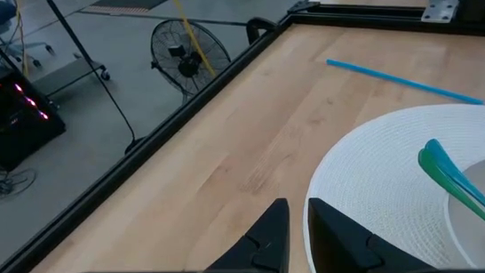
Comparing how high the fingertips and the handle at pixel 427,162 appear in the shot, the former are lower.
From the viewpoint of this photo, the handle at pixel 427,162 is 227 mm away.
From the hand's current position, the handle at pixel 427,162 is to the right.
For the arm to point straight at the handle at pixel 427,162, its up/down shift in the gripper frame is 25 mm down.
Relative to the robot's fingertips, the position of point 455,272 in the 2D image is lower.
